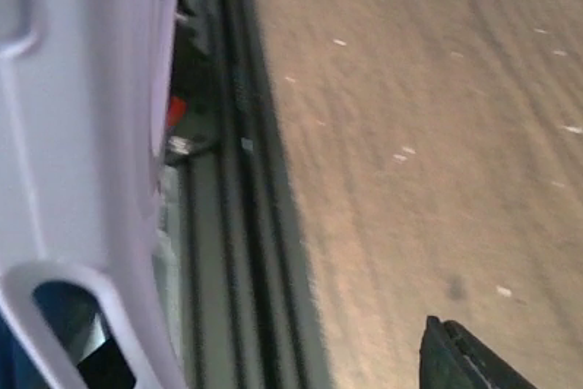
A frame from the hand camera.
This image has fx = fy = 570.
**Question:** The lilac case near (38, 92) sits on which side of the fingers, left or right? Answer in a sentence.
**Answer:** Aligning the TCP with the lilac case near (38, 92) requires a shift to the left.

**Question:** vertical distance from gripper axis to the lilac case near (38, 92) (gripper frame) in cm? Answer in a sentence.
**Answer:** In the tool frame, the up-or-down offset from the tool line to the lilac case near (38, 92) is 5.7 centimetres up.

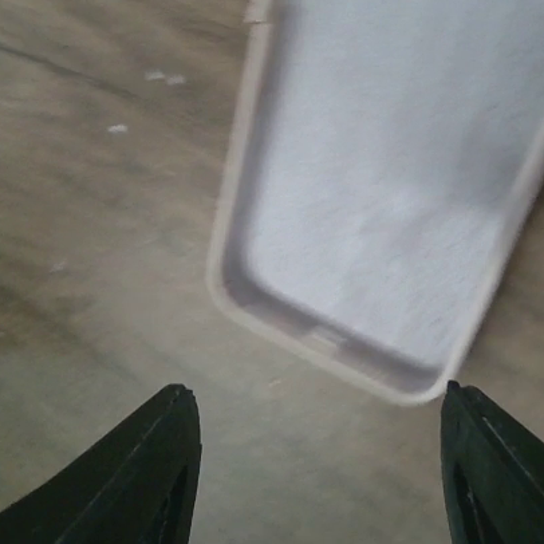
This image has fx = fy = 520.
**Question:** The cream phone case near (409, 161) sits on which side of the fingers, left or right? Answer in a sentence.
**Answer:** Aligning the TCP with the cream phone case near (409, 161) requires a shift to the right.

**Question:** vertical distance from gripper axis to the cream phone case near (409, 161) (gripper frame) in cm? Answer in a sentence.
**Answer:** In the tool frame, the up-or-down offset from the tool line to the cream phone case near (409, 161) is 3.1 centimetres up.

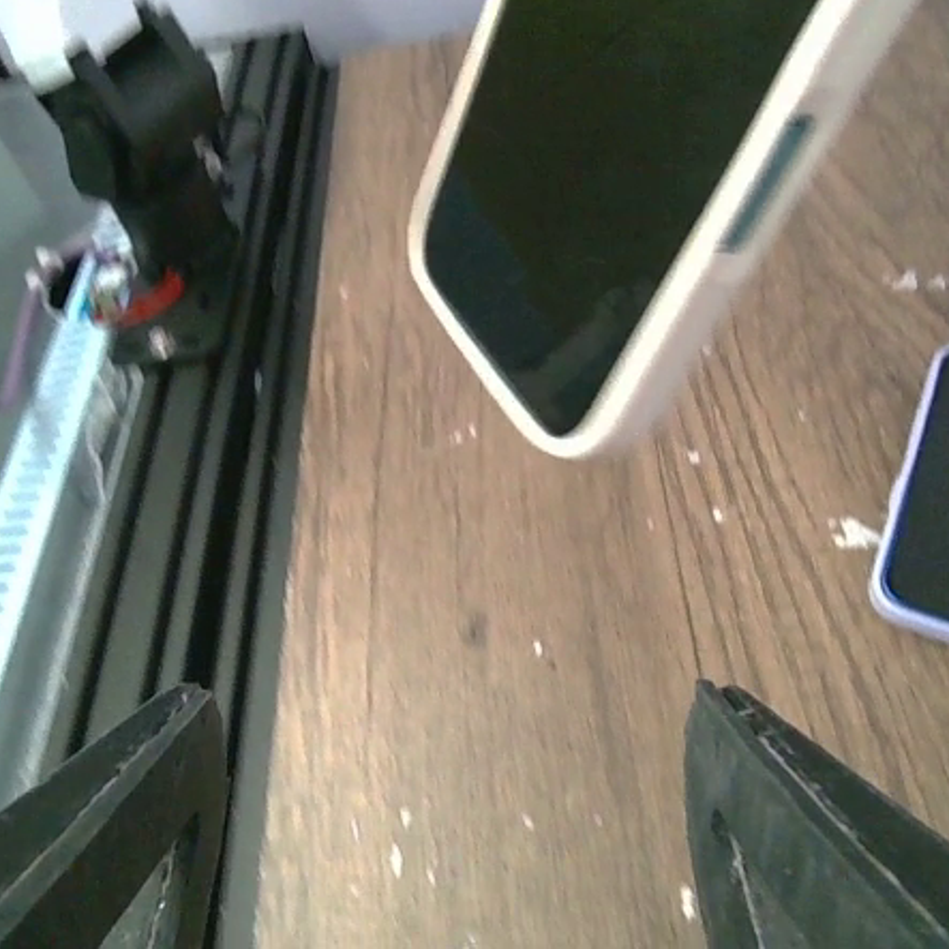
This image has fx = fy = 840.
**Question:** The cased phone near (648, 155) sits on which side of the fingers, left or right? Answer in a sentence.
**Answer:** Aligning the TCP with the cased phone near (648, 155) requires a shift to the right.

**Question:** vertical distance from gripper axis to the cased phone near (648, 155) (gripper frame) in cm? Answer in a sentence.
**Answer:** In the tool frame, the up-or-down offset from the tool line to the cased phone near (648, 155) is 5.7 centimetres up.

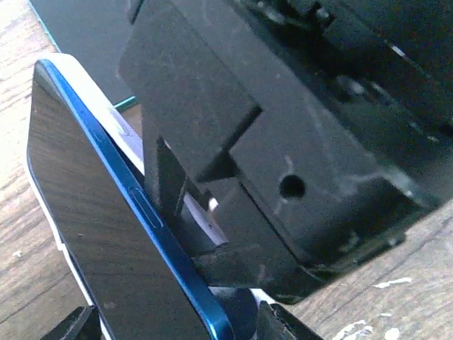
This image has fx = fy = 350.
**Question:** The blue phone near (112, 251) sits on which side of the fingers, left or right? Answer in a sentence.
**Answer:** Aligning the TCP with the blue phone near (112, 251) requires a shift to the left.

